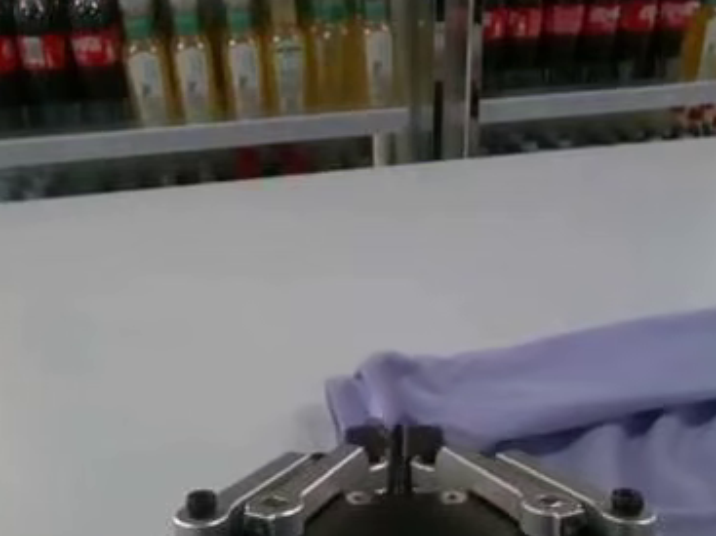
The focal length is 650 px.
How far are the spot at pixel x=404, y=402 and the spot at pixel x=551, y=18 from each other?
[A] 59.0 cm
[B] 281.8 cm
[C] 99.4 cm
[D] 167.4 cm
C
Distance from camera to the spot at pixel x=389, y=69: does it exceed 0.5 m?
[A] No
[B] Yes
B
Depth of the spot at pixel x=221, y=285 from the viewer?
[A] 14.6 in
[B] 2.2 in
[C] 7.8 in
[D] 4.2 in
A
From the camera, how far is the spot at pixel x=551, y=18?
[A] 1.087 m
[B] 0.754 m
A
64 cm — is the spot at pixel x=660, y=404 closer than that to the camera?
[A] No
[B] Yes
B
